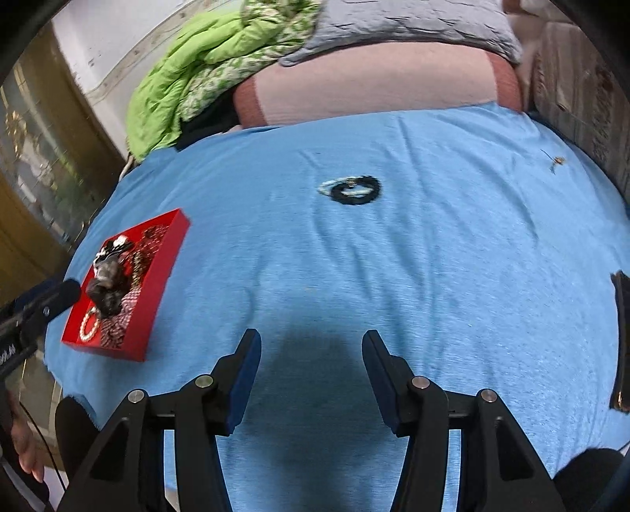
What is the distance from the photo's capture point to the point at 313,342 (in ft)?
0.619

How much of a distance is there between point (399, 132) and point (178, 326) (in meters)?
0.451

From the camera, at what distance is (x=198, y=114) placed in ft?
1.891

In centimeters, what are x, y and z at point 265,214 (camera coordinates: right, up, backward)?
(-6.0, 7.6, -31.2)

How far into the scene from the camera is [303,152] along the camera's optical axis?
1.288ft

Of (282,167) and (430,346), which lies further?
(282,167)

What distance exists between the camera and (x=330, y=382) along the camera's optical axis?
0.166 metres

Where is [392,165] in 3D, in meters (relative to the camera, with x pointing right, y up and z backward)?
(0.115, 0.149, -0.304)

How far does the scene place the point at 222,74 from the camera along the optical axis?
0.462m

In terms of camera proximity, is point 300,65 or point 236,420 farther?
point 300,65

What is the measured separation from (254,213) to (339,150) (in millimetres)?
179

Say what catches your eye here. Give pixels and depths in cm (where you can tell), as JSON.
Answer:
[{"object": "pale bead bracelet", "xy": [326, 187]}, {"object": "black bracelet", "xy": [354, 191]}, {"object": "tray", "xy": [157, 287], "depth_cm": 26.6}]

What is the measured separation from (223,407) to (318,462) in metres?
0.114

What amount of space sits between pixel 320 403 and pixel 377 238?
162 millimetres

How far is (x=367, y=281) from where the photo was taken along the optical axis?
210 millimetres

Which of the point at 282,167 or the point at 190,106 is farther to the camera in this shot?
the point at 190,106

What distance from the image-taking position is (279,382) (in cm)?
17.4

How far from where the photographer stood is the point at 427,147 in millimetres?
311
